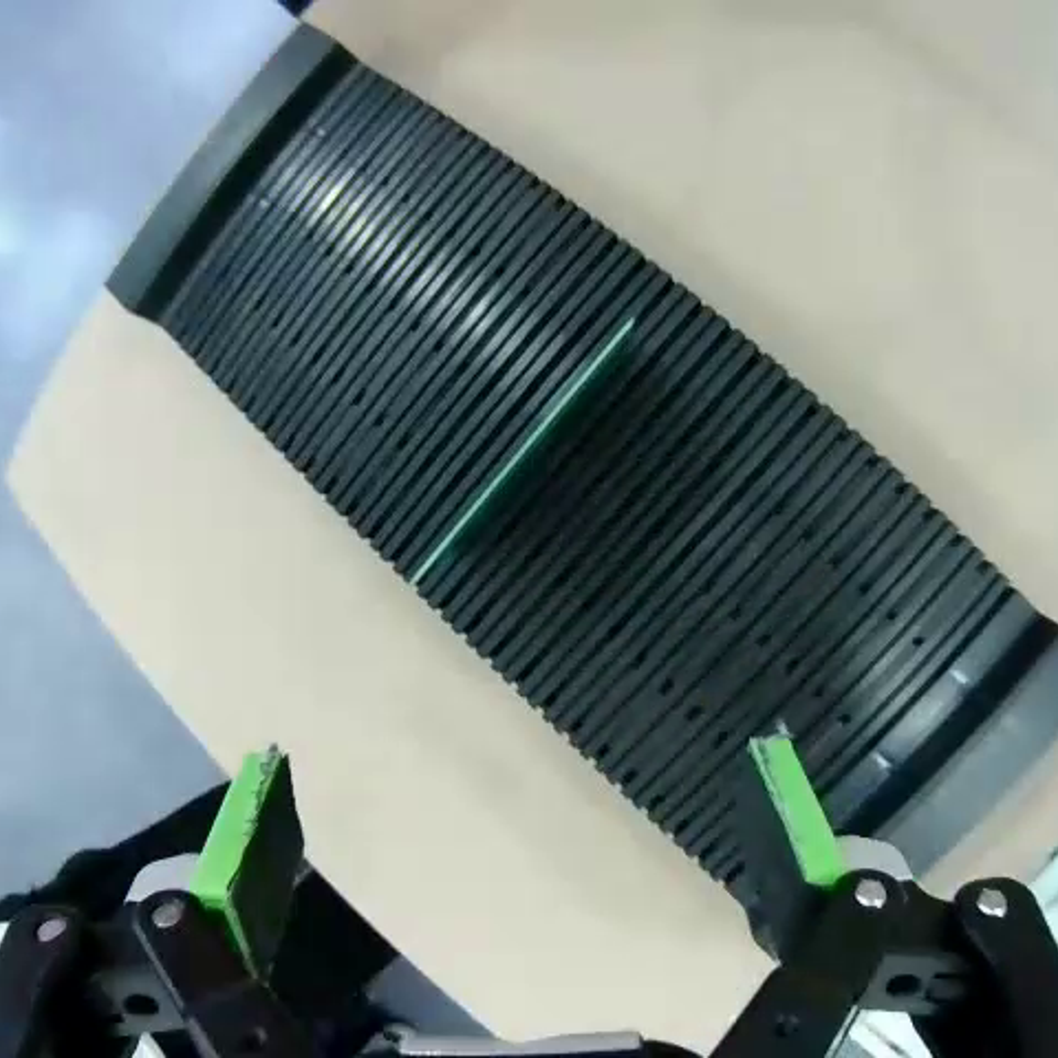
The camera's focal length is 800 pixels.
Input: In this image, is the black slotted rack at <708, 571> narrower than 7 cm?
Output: nope
